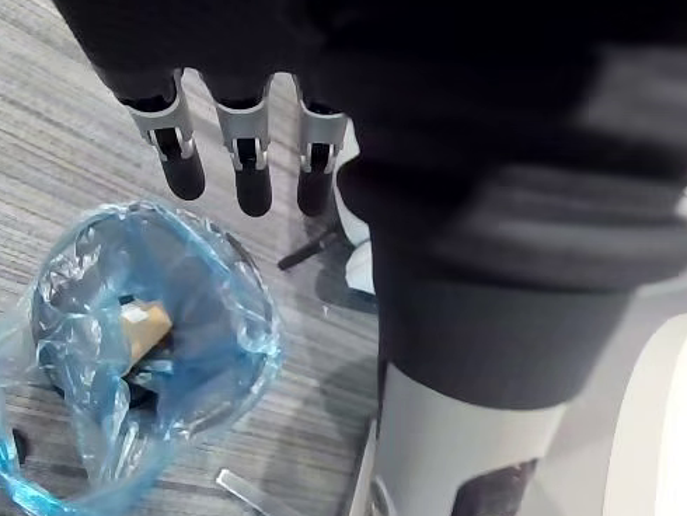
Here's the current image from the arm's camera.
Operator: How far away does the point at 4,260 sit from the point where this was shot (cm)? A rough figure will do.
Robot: About 52 cm.
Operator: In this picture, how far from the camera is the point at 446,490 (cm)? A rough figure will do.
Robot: About 8 cm.
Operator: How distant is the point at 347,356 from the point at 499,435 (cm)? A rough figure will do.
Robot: About 77 cm.
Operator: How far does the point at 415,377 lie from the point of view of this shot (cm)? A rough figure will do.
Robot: About 7 cm.
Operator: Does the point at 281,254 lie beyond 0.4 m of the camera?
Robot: Yes.
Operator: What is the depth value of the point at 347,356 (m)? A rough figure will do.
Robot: About 0.82 m.
